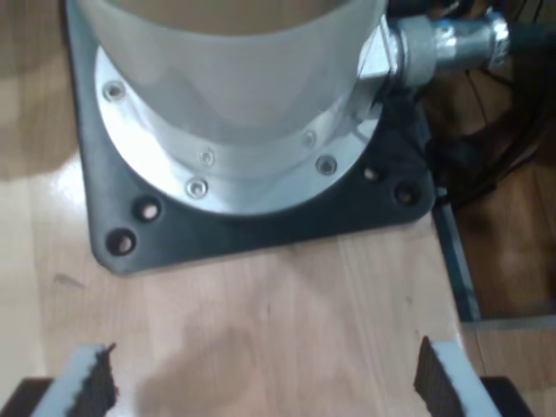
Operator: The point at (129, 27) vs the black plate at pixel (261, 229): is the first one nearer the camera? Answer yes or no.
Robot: yes
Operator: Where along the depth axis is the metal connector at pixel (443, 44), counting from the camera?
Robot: 202 millimetres
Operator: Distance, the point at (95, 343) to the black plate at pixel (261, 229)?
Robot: 83 millimetres
